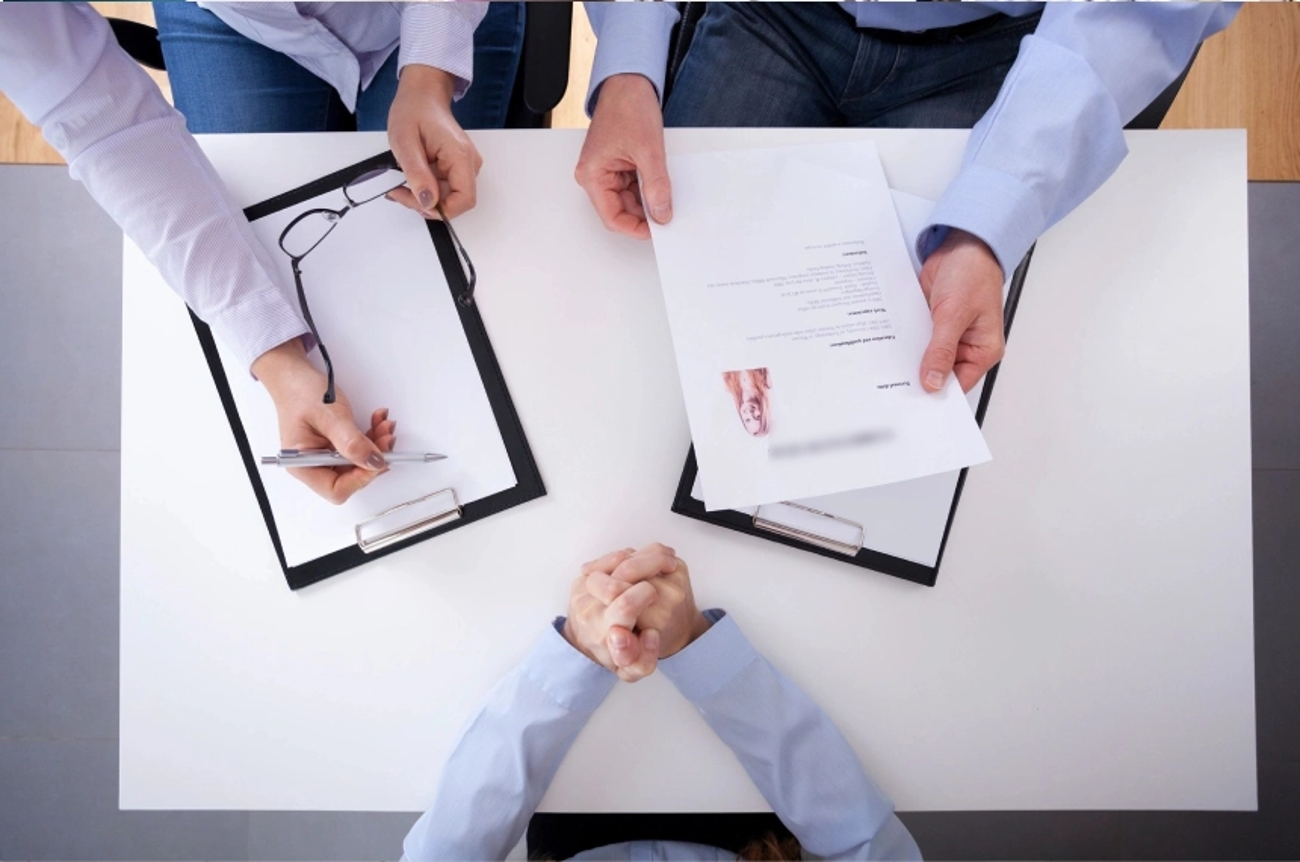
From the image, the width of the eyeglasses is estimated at 13.2 cm.
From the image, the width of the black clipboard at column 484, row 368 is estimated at 23.0 cm.
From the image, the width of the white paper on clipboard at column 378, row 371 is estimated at 20.5 cm.
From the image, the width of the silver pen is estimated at 1.1 cm.
